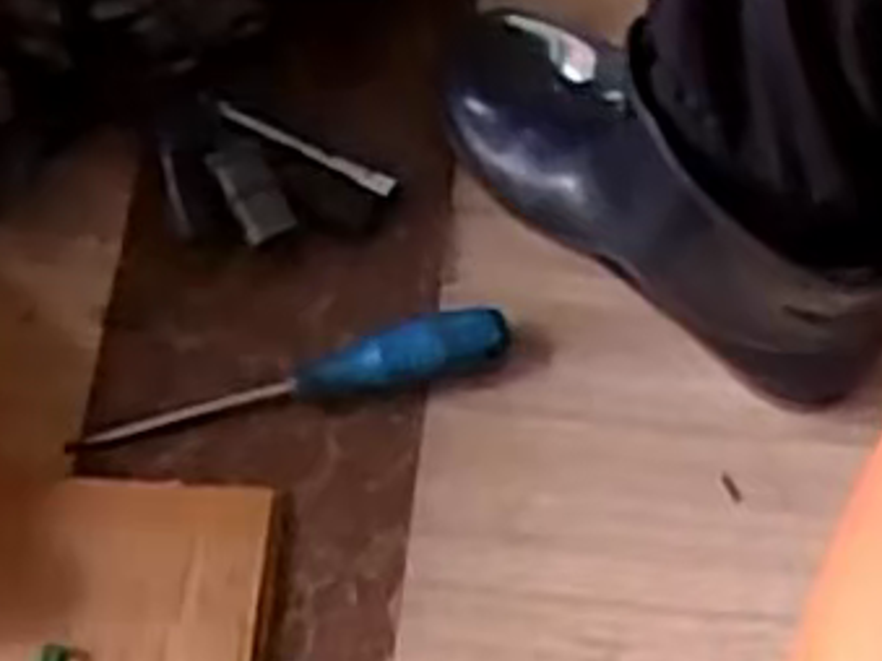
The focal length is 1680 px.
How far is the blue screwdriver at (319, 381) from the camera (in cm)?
74.4
